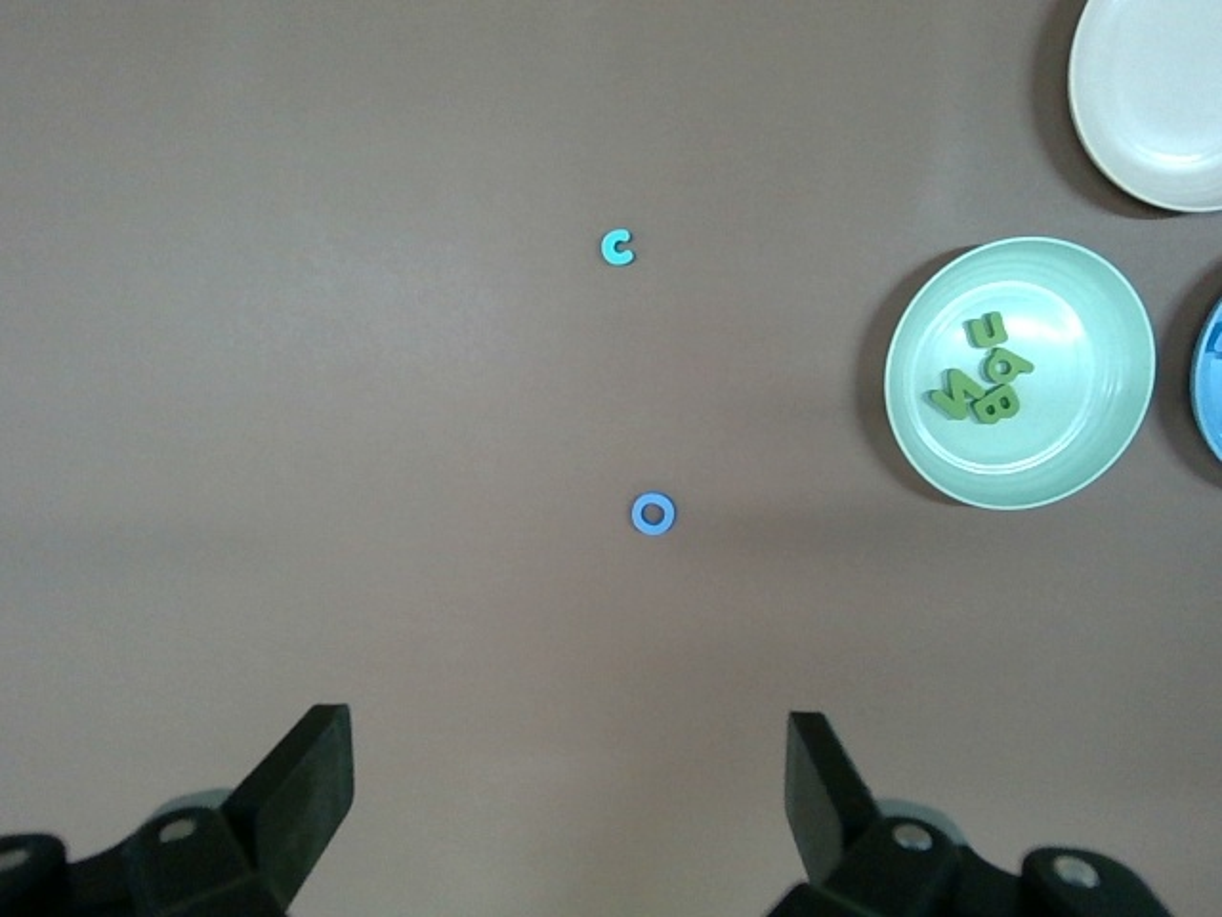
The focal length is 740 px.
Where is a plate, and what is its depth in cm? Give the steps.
Location: (1020, 358)
Edges: (921, 471), (1119, 273)
Apparent size = sqrt((1119 - 921)**2 + (471 - 273)**2) = 280 px
Actual size ~ 19.8 cm
Distance from the camera = focal length * actual size / apparent size = 740 * 19.8 / 280 = 52.3 cm
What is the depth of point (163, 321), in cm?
55.5
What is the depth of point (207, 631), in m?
0.595
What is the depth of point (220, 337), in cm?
55.7
